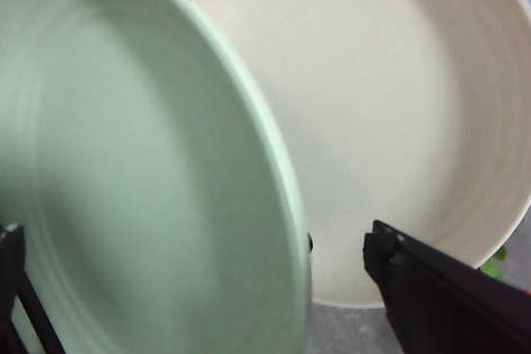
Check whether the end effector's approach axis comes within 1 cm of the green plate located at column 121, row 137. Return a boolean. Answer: false
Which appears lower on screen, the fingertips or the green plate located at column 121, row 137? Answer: the fingertips
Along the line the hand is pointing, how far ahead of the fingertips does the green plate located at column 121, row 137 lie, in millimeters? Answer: ~77 mm
